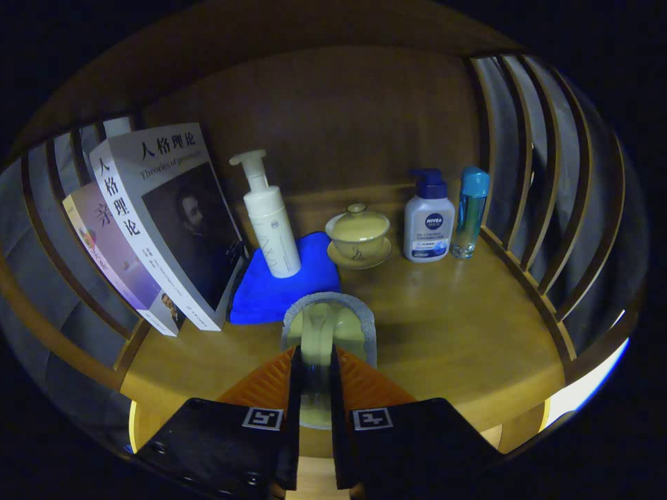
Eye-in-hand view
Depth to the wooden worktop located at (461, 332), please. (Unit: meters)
The camera is 0.194 m from the wooden worktop located at (461, 332).

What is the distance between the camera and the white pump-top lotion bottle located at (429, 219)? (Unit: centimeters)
Approximately 24.8 cm.

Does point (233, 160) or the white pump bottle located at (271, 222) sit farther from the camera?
Probably the white pump bottle located at (271, 222).

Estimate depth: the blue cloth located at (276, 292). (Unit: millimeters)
I'd estimate 251 mm.

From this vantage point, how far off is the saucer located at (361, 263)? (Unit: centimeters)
That's 28.8 cm.

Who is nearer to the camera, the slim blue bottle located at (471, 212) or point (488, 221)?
The closer one is the slim blue bottle located at (471, 212).

